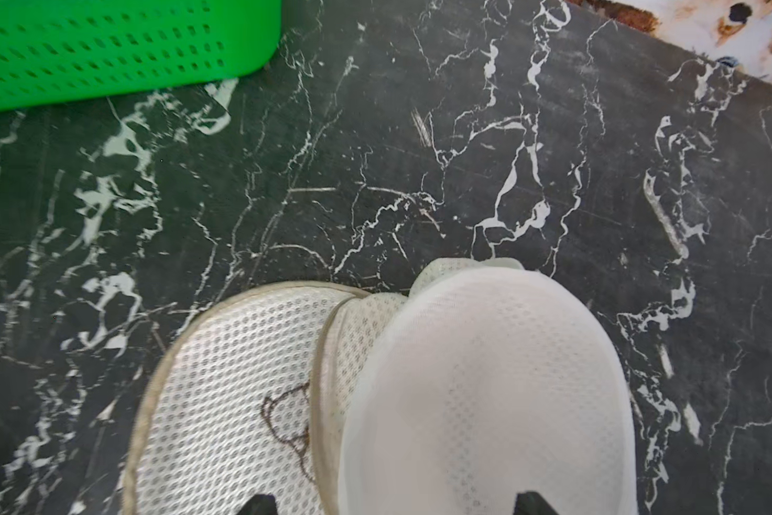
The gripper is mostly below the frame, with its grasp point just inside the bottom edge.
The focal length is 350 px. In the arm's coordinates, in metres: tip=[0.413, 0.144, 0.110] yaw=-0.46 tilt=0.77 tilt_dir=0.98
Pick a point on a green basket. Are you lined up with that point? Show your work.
Green basket: at (0, 48)
Where the gripper would land if it went straight down: (375, 468)
Gap right in the picture ≈ -0.190 m
Gap up in the picture ≈ 0.181 m
Picture right, in the arm's axes = (cos(yaw), sin(yaw)) = (cos(-0.46), sin(-0.46)) = (0.896, -0.444)
Picture up, in the arm's axes = (-sin(yaw), cos(yaw)) = (0.444, 0.896)
Move = gap right × picture right + gap up × picture up = -0.190 × (0.896, -0.444) + 0.181 × (0.444, 0.896) = (-0.090, 0.247) m
Target = tip + move = (0.413, 0.144) + (-0.090, 0.247) = (0.323, 0.391) m
Distance to move = √((-0.090)² + 0.247²) = 0.263 m
Lined up (within 0.02 m)? 0.263 ≥ 0.02, so no
